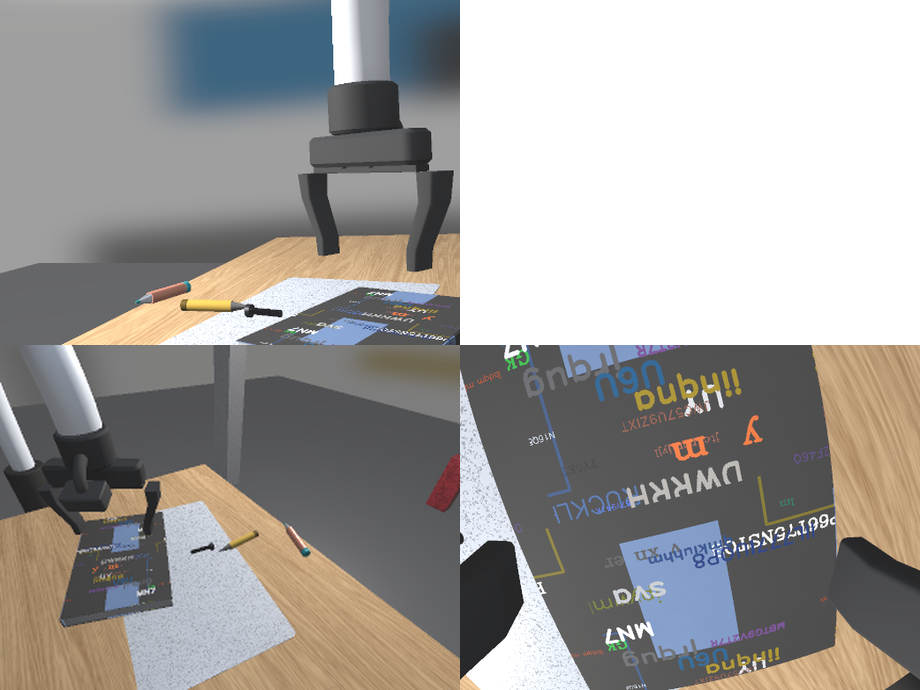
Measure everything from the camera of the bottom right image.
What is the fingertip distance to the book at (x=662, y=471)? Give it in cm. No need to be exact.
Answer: 6 centimeters
